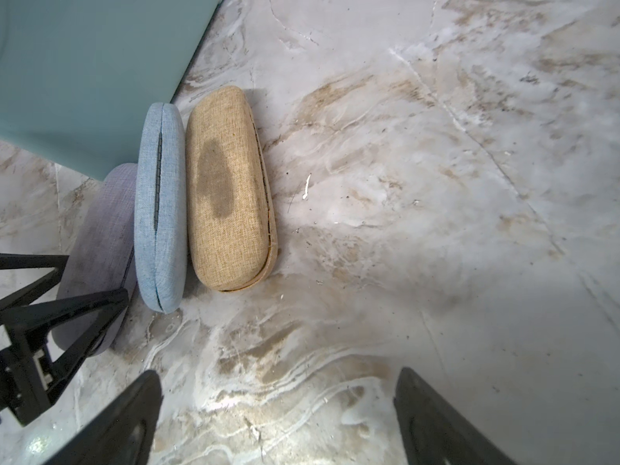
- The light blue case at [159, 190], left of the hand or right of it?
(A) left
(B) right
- A
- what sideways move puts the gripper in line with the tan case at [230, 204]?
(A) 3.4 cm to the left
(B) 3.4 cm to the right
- A
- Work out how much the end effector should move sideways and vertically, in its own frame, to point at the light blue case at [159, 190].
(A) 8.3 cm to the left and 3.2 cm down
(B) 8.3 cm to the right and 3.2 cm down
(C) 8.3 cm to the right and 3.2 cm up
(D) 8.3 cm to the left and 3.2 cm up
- D
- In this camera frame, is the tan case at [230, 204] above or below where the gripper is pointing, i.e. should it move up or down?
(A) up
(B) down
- A
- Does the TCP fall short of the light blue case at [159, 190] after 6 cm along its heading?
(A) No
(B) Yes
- B
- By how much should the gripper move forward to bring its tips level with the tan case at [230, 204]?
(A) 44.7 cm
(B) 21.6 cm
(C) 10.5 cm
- C
